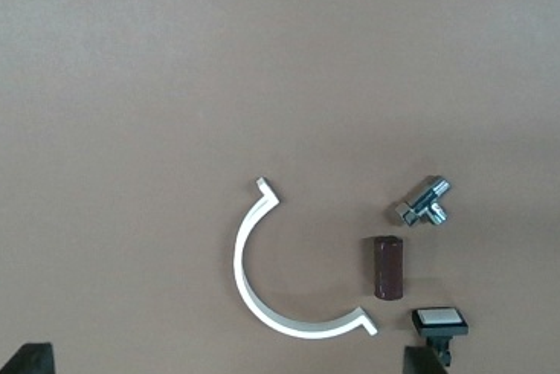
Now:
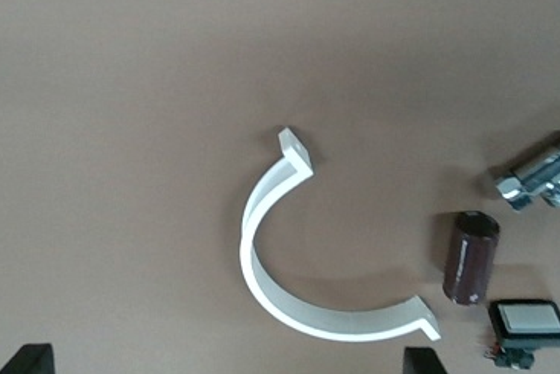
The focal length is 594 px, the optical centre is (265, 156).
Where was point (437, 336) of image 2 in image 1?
[374, 331]
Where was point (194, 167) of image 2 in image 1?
[203, 208]
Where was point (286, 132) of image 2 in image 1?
[261, 180]
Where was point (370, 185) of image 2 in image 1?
[317, 218]
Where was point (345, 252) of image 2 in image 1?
[305, 271]
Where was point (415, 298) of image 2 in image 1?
[358, 308]
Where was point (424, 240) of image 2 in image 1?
[358, 259]
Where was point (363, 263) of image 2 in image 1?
[319, 280]
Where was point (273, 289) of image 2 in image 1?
[257, 300]
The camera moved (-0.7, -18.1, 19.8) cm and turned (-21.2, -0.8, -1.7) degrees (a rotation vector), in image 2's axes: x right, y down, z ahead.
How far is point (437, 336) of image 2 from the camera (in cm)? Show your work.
In image 1: (374, 331)
Lens distortion: small
Corrected for the turn = (374, 331) rotated by (21.2, 0.8, 1.7) degrees = (376, 110)
Disparity in y = 110 − 336 = -226 px
Pixels from centre = 110 − 156 = -46 px
Depth = (focal length × move down − pixels from centre × move ahead) ÷ disparity = (594 × (-18.1) − (-46) × 19.8) ÷ (-226) = (-10751.4 − (-910.8)) ÷ (-226) = -9840.6 ÷ (-226) = 43.5 cm
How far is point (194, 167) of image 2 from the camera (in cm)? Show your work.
In image 1: (203, 208)
Lens distortion: small
Corrected for the turn = (203, 208) rotated by (21.2, 0.8, 1.7) degrees = (211, -18)
Disparity in y = -18 − 167 = -185 px
Pixels from centre = -18 − 156 = -174 px
Depth = (focal length × move down − pixels from centre × move ahead) ÷ disparity = (594 × (-18.1) − (-174) × 19.8) ÷ (-185) = (-10751.4 − (-3445.2)) ÷ (-185) = -7306.2 ÷ (-185) = 39.5 cm
